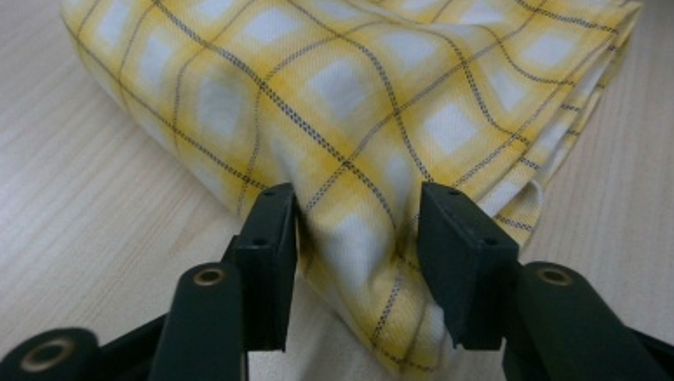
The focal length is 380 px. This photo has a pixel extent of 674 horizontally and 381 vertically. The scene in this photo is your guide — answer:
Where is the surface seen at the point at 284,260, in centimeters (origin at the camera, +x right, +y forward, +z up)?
(-1.0, 7.5, -1.4)

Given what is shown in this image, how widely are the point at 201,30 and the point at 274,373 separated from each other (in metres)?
0.10

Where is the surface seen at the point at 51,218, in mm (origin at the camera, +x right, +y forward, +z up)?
(-105, 136, -10)

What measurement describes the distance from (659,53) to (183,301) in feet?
0.64

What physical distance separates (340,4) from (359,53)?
3.3cm

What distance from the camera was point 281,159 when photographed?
0.09 m

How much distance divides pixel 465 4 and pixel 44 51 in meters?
0.21

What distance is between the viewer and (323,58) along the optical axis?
3.96 inches

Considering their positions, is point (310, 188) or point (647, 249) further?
point (647, 249)

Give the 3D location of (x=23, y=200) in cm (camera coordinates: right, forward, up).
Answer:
(-12.1, 14.1, -0.4)

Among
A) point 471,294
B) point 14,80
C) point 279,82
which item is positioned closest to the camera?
point 471,294

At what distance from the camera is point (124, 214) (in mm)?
134

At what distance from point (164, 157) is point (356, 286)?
0.10 m

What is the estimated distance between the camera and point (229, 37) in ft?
0.35

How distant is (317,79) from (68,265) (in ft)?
0.35

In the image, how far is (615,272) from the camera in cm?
11.0

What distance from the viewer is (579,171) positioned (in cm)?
12.9

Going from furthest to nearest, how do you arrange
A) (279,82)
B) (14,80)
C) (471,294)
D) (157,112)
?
(14,80), (157,112), (279,82), (471,294)

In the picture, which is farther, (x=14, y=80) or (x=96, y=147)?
(x=14, y=80)

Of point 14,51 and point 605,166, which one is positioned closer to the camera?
point 605,166

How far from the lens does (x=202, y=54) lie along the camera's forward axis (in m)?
0.11

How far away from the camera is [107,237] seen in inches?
5.11

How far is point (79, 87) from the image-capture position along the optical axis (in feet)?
0.57
